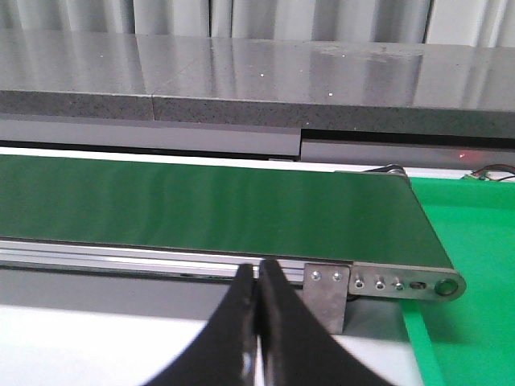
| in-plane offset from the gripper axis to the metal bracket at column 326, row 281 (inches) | 2 right; 4 down |
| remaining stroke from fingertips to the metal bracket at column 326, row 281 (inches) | 6 |
